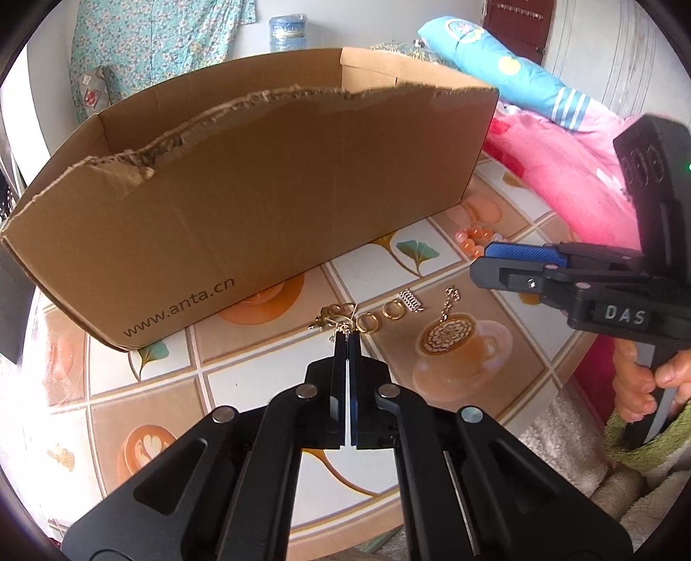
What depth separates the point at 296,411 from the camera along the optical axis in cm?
6.9

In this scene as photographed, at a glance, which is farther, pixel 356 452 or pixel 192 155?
pixel 356 452

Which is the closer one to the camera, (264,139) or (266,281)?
(264,139)

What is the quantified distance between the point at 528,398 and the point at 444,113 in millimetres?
178

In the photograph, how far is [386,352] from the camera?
0.141 meters

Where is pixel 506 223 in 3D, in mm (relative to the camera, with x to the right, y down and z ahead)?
(148, -47, 211)

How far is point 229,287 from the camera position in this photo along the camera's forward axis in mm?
139

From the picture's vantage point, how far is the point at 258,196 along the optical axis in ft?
0.352

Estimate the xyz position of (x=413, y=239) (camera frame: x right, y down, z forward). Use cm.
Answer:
(5.0, -2.6, 19.5)

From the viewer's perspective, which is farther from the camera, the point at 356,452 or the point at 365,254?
the point at 365,254

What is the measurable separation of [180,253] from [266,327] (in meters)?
0.066

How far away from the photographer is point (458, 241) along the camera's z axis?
19.7 cm

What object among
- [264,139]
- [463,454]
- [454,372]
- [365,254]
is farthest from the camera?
[365,254]

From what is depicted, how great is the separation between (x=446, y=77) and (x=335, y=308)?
0.206 metres

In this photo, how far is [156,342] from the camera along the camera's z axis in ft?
0.432

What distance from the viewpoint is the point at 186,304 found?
12.7 centimetres

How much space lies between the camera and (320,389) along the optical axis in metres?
0.084

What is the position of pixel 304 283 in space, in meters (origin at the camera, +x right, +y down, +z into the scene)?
(-0.027, 0.006, 0.166)

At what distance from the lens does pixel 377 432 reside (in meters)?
0.068

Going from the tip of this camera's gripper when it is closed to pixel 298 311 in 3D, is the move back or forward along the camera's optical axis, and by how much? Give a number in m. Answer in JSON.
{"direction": "forward", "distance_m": 0.023}

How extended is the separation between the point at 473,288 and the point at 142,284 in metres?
0.199

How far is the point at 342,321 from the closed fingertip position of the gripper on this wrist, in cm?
2.2

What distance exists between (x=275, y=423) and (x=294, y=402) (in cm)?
1.1

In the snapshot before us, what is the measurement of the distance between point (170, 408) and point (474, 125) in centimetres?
26.4

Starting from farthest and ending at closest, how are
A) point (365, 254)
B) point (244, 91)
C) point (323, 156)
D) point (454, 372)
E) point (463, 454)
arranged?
point (244, 91)
point (365, 254)
point (454, 372)
point (323, 156)
point (463, 454)

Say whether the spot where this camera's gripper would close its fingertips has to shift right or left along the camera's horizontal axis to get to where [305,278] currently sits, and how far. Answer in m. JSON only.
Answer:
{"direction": "left", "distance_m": 0.027}

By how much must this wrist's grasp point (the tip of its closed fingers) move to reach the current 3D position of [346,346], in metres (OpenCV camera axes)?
(0.000, -0.004, -0.021)
